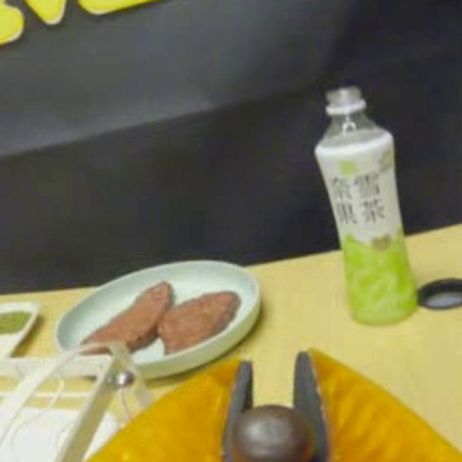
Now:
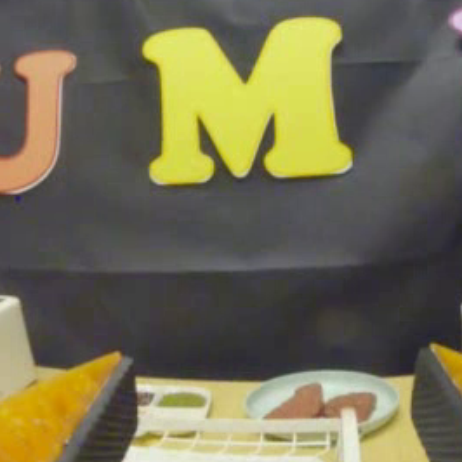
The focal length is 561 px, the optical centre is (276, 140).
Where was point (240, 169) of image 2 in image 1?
[53, 13]
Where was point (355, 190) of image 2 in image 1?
[196, 12]
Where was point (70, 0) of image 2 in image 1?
out of view
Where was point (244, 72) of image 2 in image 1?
out of view
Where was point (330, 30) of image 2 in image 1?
out of view
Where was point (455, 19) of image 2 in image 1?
out of view
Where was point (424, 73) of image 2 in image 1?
out of view
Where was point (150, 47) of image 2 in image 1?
out of view
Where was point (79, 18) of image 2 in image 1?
out of view
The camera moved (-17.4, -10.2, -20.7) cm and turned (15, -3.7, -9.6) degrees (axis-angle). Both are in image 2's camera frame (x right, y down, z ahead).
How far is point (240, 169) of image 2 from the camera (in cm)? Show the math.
In image 1: (53, 13)
Lens distortion: too large to triangulate
Depth ≈ 93.8 cm
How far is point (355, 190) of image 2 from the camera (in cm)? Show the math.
In image 1: (196, 12)
Lens distortion: too large to triangulate
Depth ≈ 91.7 cm
